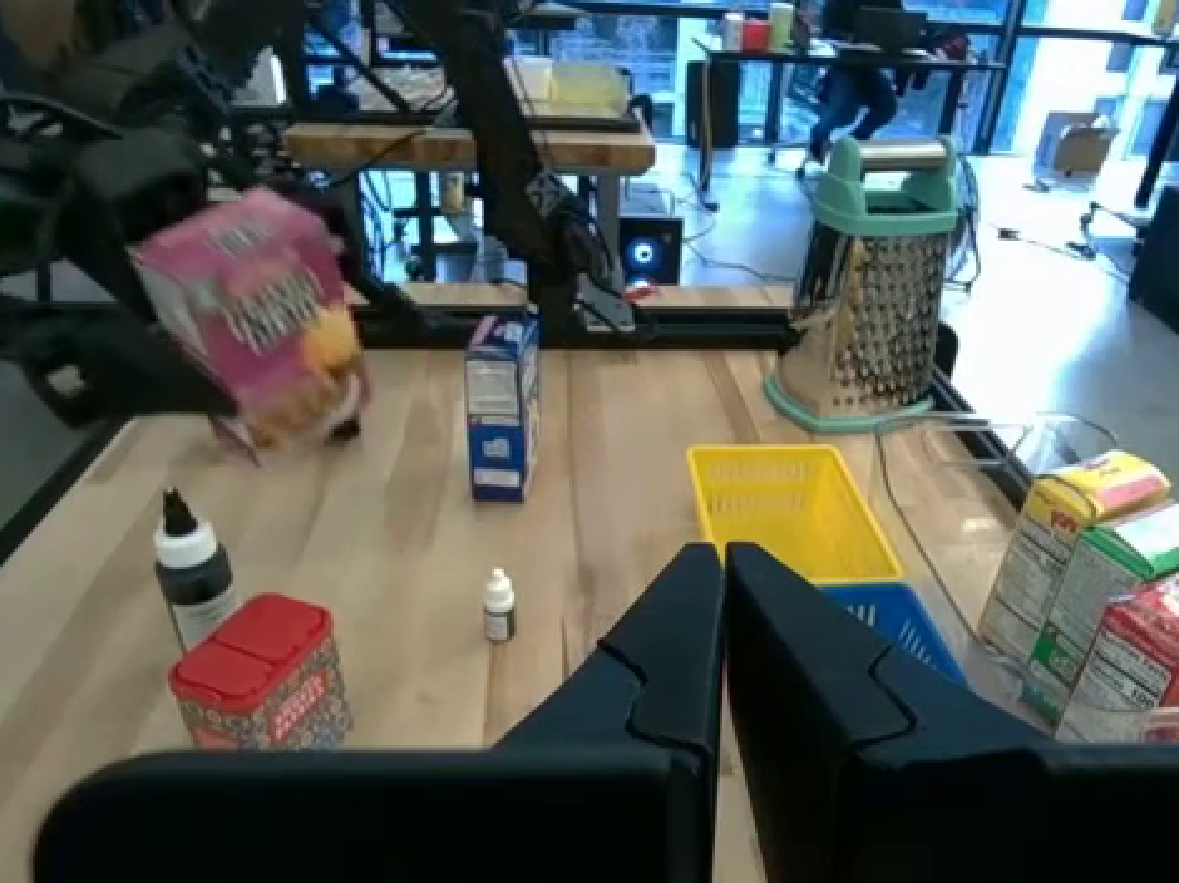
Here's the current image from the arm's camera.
the on-screen vertical direction for getting the carton at column 252, row 312 to the red Smoked Paprika tin at column 259, row 678 is down
Vertical direction of the dark dropper bottle from the carton at column 252, row 312 in the frame: down
